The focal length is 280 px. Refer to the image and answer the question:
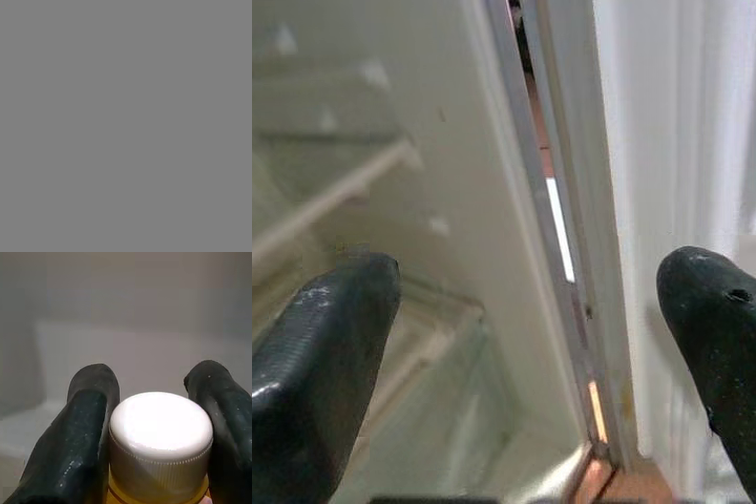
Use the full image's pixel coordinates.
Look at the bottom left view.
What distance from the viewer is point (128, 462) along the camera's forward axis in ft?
0.22

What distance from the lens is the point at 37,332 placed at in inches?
10.40

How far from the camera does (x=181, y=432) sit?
0.221ft

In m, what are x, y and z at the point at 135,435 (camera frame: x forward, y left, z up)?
(0.067, -0.002, -0.014)

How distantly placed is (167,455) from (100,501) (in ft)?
0.06

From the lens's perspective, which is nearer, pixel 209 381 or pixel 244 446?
pixel 244 446

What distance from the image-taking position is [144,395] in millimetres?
80

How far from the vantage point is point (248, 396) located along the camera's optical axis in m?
0.07

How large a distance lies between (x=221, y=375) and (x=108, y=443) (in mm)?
40

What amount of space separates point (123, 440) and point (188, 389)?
1.65 inches

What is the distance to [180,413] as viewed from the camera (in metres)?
0.07

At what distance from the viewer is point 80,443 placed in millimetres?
62

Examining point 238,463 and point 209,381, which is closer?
point 238,463

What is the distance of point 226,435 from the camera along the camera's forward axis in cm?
6.5

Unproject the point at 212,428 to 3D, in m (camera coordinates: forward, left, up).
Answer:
(0.071, -0.022, -0.013)

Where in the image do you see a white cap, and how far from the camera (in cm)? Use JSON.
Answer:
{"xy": [160, 431], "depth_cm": 6.8}

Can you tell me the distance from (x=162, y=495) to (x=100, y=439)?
0.02m
